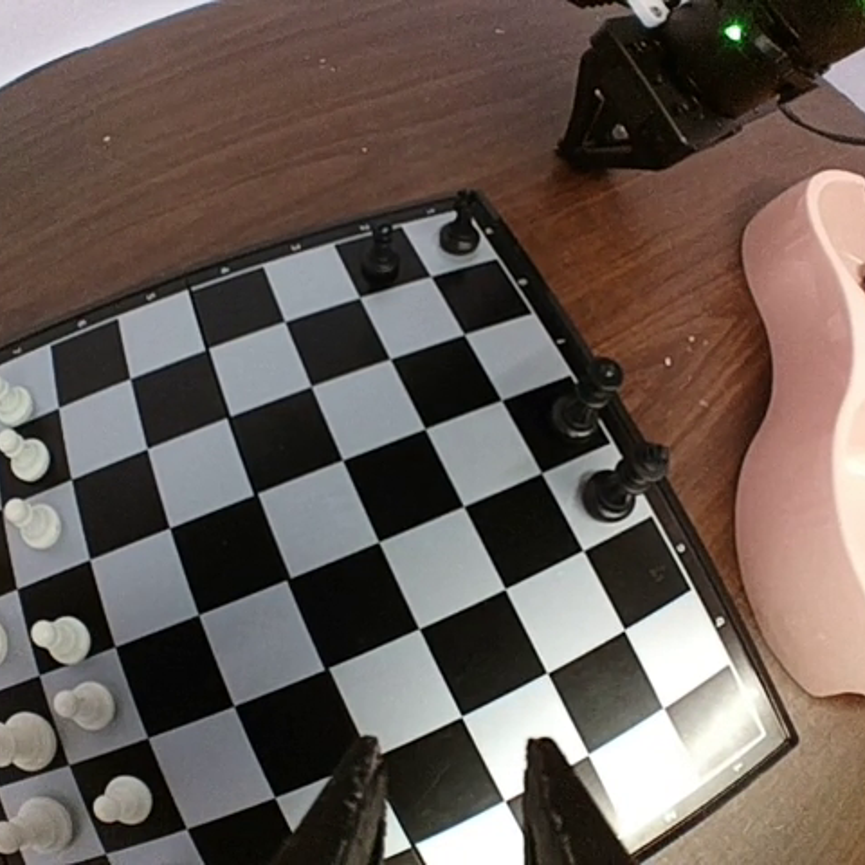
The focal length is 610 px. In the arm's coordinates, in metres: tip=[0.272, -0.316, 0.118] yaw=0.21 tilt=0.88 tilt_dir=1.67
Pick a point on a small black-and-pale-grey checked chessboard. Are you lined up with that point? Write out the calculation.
Small black-and-pale-grey checked chessboard: pixel (332, 539)
Going straight down, the gripper lands at: (417, 746)
Error right in the image ≈ -0.030 m
Error up in the image ≈ 0.066 m
Image right, in the arm's axes = (cos(yaw), sin(yaw)) = (cos(0.21), sin(0.21)) = (0.978, 0.208)
Image up, in the arm's axes = (-sin(yaw), cos(yaw)) = (-0.208, 0.978)
Move = error right × image right + error up × image up = -0.030 × (0.978, 0.208) + 0.066 × (-0.208, 0.978) = (-0.043, 0.058) m
Goal = tip + move = (0.272, -0.316) + (-0.043, 0.058) = (0.229, -0.258) m
Distance to move = √((-0.043)² + 0.058²) = 0.072 m
Lined up (within 0.02 m)? 0.072 ≥ 0.02, so no
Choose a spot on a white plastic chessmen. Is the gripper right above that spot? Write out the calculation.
White plastic chessmen: pixel (44, 828)
Going straight down, the gripper lands at: (417, 746)
Error right in the image ≈ -0.117 m
Error up in the image ≈ -0.041 m
Image right, in the arm's axes = (cos(yaw), sin(yaw)) = (cos(0.21), sin(0.21)) = (0.978, 0.208)
Image up, in the arm's axes = (-sin(yaw), cos(yaw)) = (-0.208, 0.978)
Move = error right × image right + error up × image up = -0.117 × (0.978, 0.208) + (-0.041) × (-0.208, 0.978) = (-0.106, -0.064) m
Goal = tip + move = (0.272, -0.316) + (-0.106, -0.064) = (0.166, -0.380) m
Distance to move = √((-0.106)² + (-0.064)²) = 0.124 m
Lined up (within 0.02 m)? 0.124 ≥ 0.02, so no
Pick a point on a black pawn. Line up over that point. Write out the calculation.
Black pawn: pixel (608, 491)
Going straight down, the gripper lands at: (417, 746)
Error right in the image ≈ 0.062 m
Error up in the image ≈ 0.083 m
Image right, in the arm's axes = (cos(yaw), sin(yaw)) = (cos(0.21), sin(0.21)) = (0.978, 0.208)
Image up, in the arm's axes = (-sin(yaw), cos(yaw)) = (-0.208, 0.978)
Move = error right × image right + error up × image up = 0.062 × (0.978, 0.208) + 0.083 × (-0.208, 0.978) = (0.043, 0.094) m
Goal = tip + move = (0.272, -0.316) + (0.043, 0.094) = (0.315, -0.222) m
Distance to move = √(0.043² + 0.094²) = 0.103 m
Lined up before the move (within 0.02 m)? 0.103 ≥ 0.02, so no
